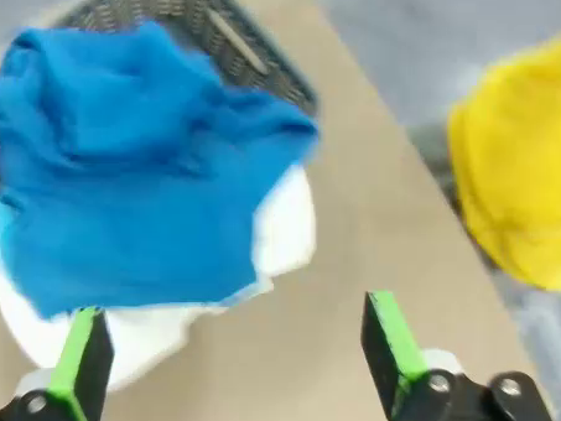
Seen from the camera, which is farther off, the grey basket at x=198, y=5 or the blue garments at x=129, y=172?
The grey basket.
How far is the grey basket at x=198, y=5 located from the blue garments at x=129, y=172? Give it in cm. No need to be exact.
25 centimeters.
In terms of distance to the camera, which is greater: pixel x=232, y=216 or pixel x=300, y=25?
Pixel x=300, y=25.
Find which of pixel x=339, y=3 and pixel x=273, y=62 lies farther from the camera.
Pixel x=339, y=3.
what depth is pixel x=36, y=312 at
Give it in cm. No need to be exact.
31 centimeters.
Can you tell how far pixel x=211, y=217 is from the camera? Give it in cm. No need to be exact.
30 centimeters.
